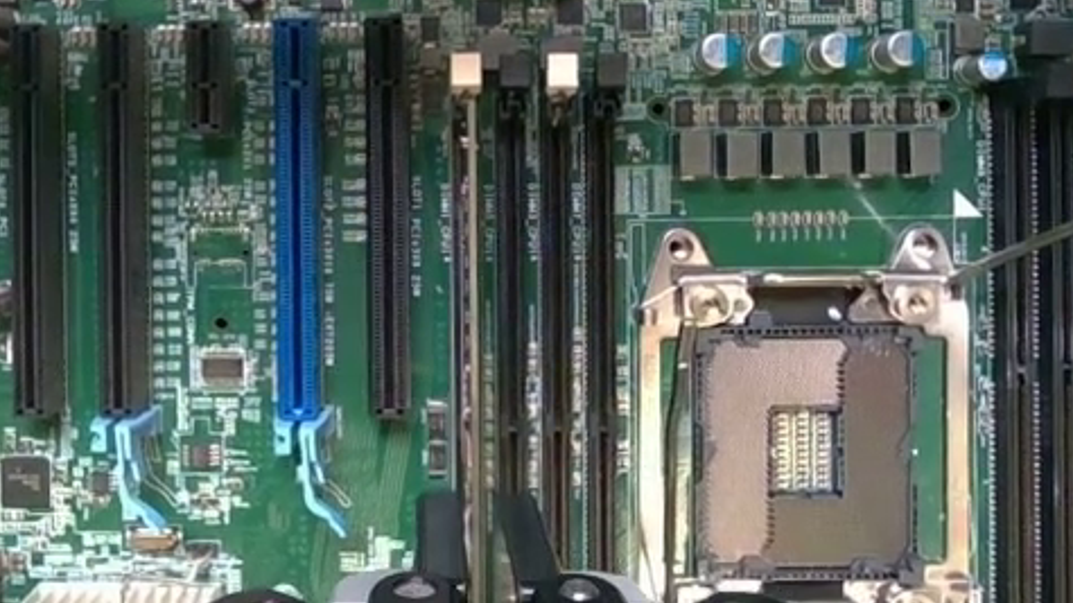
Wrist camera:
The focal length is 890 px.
Imagine wiping the image blank with a sideways stroke beginning at the right border. Does the CPU socket vanish ahead of the centre point?
yes
To set a sponge in the opposite half of the image from the CPU socket, should the robot put it in the left or right half?
left
